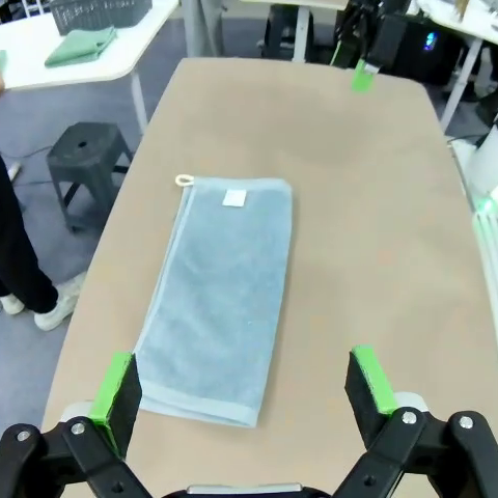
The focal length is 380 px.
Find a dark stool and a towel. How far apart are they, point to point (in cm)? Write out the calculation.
Dark stool: pixel (88, 156), depth: about 130.1 cm
Towel: pixel (218, 297), depth: about 49.2 cm
Difference across the image: about 69.2 cm
Depth difference = 130.1 - 49.2 = 80.9 cm
Total distance = sqrt(difference across the image^2 + depth difference^2) = sqrt(69.2^2 + 80.9^2) = 106.5 cm
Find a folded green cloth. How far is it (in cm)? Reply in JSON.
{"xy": [84, 44], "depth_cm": 84.6}
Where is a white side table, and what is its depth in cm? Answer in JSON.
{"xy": [46, 52], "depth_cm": 93.2}
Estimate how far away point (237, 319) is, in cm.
47.5
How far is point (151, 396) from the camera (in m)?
0.421
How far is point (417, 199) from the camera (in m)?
0.586
